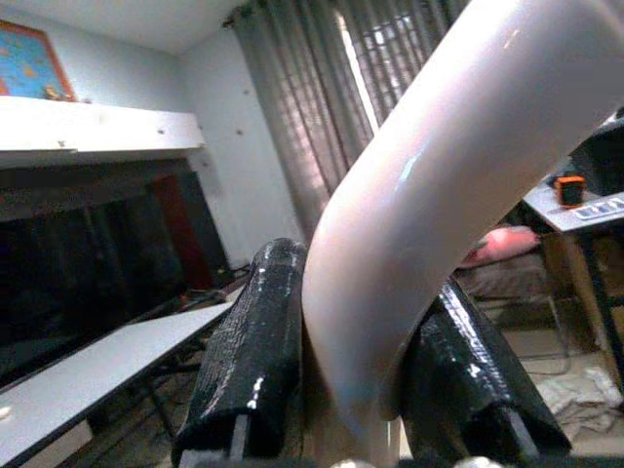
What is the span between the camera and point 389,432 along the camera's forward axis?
6.7cm

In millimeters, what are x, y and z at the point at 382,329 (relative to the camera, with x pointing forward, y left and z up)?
(61, -11, -15)

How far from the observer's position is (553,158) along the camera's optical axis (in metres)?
0.07

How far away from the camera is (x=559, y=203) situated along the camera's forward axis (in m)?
1.07

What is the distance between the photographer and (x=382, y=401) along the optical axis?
65 mm

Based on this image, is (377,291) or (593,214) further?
(593,214)

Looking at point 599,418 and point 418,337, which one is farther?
point 599,418

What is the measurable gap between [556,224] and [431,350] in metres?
1.07

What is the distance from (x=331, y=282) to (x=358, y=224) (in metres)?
0.01

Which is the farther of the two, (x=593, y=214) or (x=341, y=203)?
(x=593, y=214)

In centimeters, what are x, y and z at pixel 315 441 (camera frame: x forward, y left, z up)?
(6.7, -0.1, -3.6)

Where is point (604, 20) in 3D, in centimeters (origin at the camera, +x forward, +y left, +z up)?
(6.4, -4.8, 3.4)

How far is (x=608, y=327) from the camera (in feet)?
2.99

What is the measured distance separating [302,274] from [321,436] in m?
0.03

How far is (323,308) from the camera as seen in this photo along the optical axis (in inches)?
2.49

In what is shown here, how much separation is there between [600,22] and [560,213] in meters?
1.14

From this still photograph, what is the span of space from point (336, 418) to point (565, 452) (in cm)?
3.6

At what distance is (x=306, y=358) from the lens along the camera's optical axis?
0.217 feet

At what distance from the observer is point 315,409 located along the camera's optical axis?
66 millimetres

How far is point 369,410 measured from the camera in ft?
0.21
